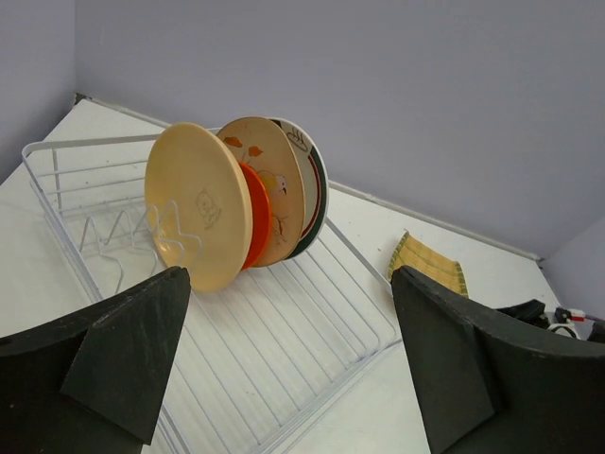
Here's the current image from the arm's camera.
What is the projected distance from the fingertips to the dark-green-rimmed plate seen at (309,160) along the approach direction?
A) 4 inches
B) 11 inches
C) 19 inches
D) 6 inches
B

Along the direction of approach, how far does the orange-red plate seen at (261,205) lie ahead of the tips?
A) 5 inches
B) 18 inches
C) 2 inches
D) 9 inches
D

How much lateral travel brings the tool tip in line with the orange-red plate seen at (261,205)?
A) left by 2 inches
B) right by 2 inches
A

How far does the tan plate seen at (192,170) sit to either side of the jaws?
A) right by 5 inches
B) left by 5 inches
B

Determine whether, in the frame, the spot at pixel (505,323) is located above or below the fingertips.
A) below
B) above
A

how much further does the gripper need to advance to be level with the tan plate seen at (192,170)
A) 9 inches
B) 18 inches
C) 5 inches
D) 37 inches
A

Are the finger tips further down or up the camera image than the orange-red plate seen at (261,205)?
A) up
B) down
B

